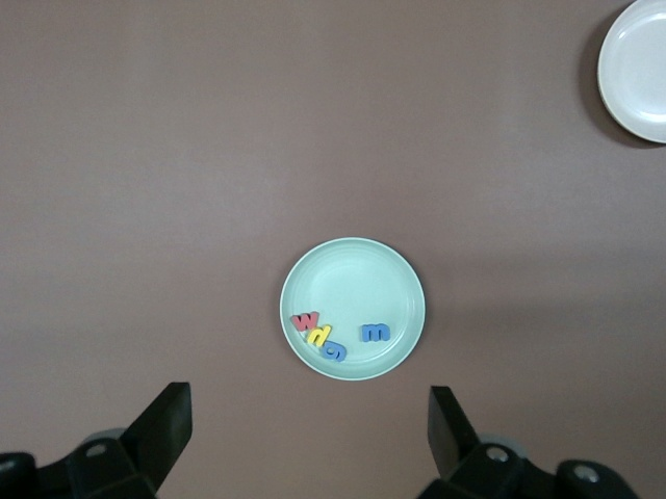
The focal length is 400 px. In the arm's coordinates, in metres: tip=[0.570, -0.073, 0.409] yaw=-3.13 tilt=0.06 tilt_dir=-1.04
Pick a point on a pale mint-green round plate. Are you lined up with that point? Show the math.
Pale mint-green round plate: at (357, 281)
Where the gripper would land: (338, 287)
Offset right in the picture ≈ 0.026 m
Offset up in the picture ≈ 0.009 m
Picture right, in the arm's axes = (cos(yaw), sin(yaw)) = (cos(-3.13), sin(-3.13)) = (-1.000, -0.012)
Picture up, in the arm's axes = (-sin(yaw), cos(yaw)) = (0.012, -1.000)
Move = offset right * picture right + offset up * picture up = 0.026 * (-1.000, -0.012) + 0.009 * (0.012, -1.000) = (-0.026, -0.009) m
Target = tip + move = (0.570, -0.073) + (-0.026, -0.009) = (0.544, -0.082) m
Distance to move = sqrt((-0.026)^2 + (-0.009)^2) = 0.028 m
Lined up (within 0.02 m)? 0.028 >= 0.02, so no
